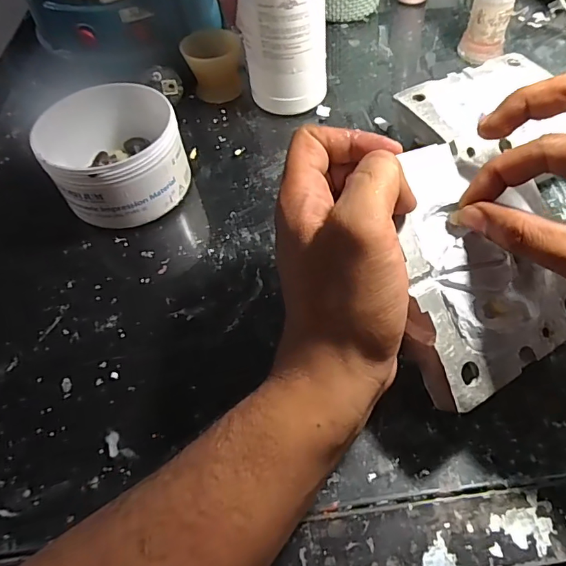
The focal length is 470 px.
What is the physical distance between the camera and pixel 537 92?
0.668ft

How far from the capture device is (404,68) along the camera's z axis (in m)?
0.588

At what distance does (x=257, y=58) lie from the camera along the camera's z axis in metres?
0.374

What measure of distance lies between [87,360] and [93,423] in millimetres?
40

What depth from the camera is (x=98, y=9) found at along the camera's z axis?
1.267 feet

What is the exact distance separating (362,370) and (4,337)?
23.3 centimetres

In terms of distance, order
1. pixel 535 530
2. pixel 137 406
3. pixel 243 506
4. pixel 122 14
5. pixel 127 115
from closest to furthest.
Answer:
pixel 243 506, pixel 535 530, pixel 137 406, pixel 127 115, pixel 122 14

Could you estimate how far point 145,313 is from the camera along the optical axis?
12.13 inches

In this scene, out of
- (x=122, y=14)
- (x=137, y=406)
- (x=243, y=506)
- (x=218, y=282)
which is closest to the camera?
(x=243, y=506)

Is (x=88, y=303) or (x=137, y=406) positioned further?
(x=88, y=303)

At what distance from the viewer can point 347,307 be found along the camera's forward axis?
0.601 ft

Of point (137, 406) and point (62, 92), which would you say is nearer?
point (137, 406)

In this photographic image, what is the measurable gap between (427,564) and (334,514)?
0.047 meters

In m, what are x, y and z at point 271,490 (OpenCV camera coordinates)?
(-0.004, 0.076, 0.181)

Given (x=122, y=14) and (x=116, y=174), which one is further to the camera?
(x=122, y=14)

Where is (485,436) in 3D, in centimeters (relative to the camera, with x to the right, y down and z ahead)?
(10.8, 8.1, 24.9)

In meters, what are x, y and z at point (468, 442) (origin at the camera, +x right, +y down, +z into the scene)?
(0.098, 0.084, 0.248)

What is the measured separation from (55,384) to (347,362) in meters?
0.188

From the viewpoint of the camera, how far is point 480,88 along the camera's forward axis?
1.131ft

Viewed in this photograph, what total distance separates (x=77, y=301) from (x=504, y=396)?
26.8 centimetres

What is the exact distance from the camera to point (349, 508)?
24.2cm

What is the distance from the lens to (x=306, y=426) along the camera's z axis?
0.603ft
